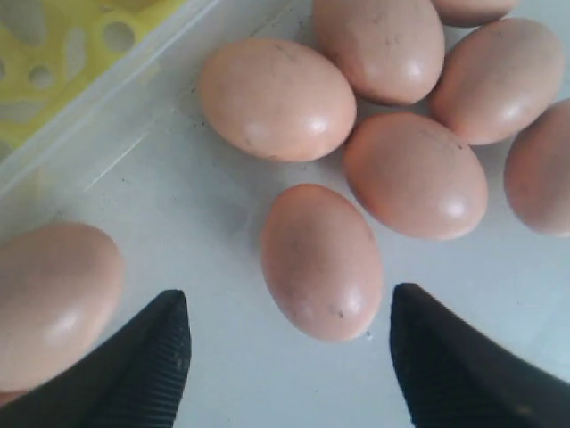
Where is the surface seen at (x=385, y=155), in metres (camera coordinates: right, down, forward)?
(0.035, -0.021, 0.154)

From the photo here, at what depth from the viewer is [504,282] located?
0.689 ft

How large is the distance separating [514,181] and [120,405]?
162mm

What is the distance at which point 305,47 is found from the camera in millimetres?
153

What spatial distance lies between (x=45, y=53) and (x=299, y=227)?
0.106 metres

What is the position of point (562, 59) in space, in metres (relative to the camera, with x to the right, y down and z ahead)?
(0.105, -0.059, 0.166)

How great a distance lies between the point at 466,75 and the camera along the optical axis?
6.42 inches

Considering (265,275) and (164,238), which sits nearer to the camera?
(265,275)

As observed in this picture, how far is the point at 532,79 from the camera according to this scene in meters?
0.158

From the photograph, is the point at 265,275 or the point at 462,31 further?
the point at 462,31

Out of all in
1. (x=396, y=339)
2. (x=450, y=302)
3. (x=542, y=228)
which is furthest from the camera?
(x=450, y=302)

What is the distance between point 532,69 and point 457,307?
106 mm

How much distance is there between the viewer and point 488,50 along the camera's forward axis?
161 millimetres

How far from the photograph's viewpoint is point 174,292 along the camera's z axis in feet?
0.374

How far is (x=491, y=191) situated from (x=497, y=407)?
6.33 inches

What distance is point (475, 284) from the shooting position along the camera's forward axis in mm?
207

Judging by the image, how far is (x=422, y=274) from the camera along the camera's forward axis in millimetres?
202

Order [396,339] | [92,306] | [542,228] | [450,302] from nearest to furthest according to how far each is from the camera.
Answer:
[396,339] → [92,306] → [542,228] → [450,302]

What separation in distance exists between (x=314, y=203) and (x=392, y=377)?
97mm

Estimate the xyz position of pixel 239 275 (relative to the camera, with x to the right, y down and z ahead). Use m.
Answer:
(-0.019, 0.026, 0.186)

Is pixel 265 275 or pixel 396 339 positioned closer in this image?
pixel 396 339

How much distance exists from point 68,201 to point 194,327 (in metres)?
0.071

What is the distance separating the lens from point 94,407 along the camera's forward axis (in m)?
0.068
